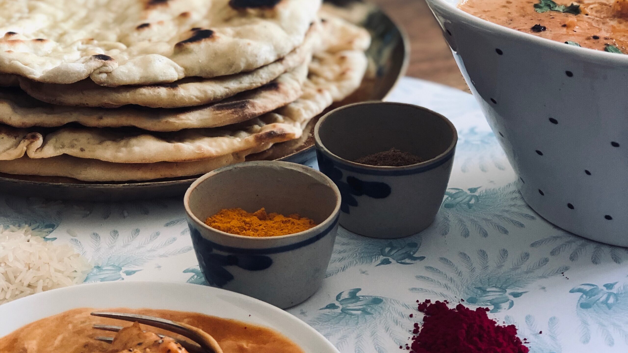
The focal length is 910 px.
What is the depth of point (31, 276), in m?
0.432
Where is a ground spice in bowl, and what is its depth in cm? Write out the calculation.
Position in the image: (257, 222)
Edges: (204, 221), (315, 225)
Size in pixels = √((315 - 204)² + (225 - 221)²) = 111 px
True size ≈ 5.3 cm
Depth = focal length · true size / size in pixels = 910 · 5.3 / 111 = 43.5 cm
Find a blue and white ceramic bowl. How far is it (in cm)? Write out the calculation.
Position in the image: (265, 255)
Edges: (187, 191), (328, 261)
Size in pixels = √((328 - 187)² + (261 - 191)²) = 157 px
True size ≈ 7.4 cm
Depth = focal length · true size / size in pixels = 910 · 7.4 / 157 = 42.9 cm
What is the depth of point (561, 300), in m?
0.434
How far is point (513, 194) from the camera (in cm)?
51.9
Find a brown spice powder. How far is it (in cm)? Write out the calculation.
Position in the image: (390, 158)
Edges: (353, 161), (420, 158)
Size in pixels = √((420 - 353)² + (161 - 158)²) = 67 px
True size ≈ 3.5 cm
Depth = focal length · true size / size in pixels = 910 · 3.5 / 67 = 47.5 cm
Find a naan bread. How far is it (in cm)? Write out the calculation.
Position in the image: (168, 90)
Edges: (0, 83), (311, 53)
Size in pixels = √((311 - 0)² + (83 - 53)²) = 312 px
True size ≈ 16.9 cm
Depth = focal length · true size / size in pixels = 910 · 16.9 / 312 = 49.3 cm
